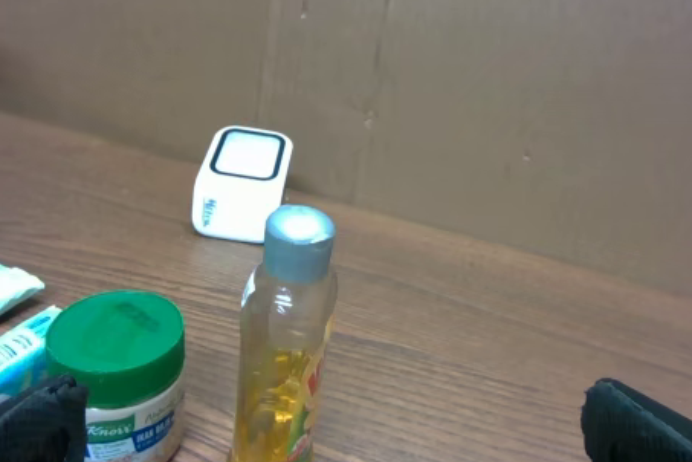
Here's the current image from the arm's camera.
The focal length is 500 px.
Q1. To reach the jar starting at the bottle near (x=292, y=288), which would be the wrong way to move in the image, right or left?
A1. right

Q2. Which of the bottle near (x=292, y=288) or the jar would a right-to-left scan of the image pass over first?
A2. the bottle

